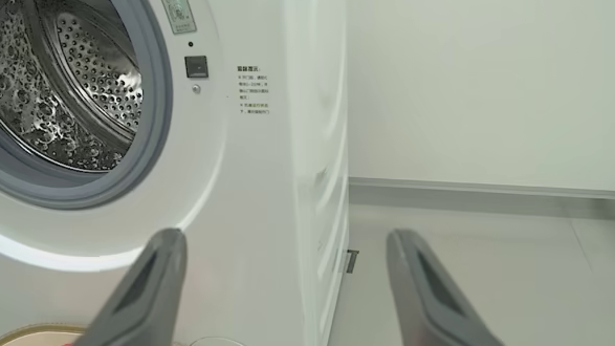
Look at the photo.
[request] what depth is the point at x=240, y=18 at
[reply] Around 44.8 centimeters
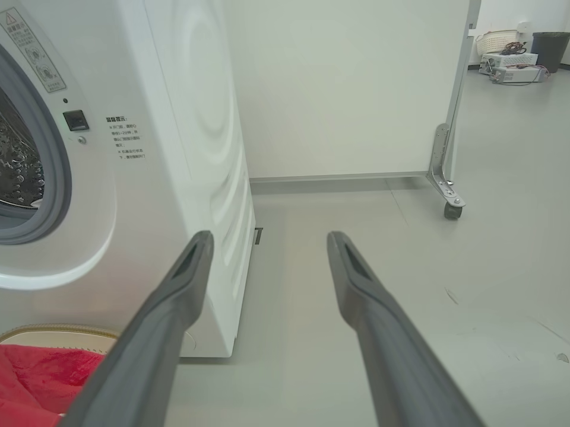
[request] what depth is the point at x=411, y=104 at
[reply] Around 84.1 centimeters
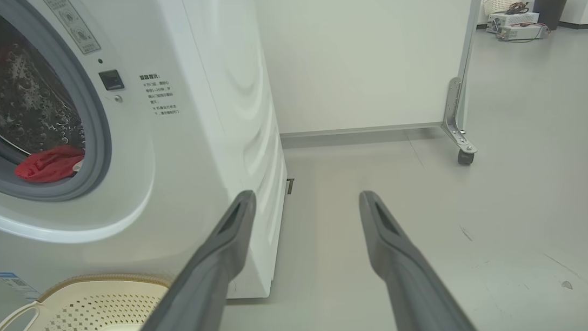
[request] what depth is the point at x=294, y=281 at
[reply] Around 54.4 centimeters
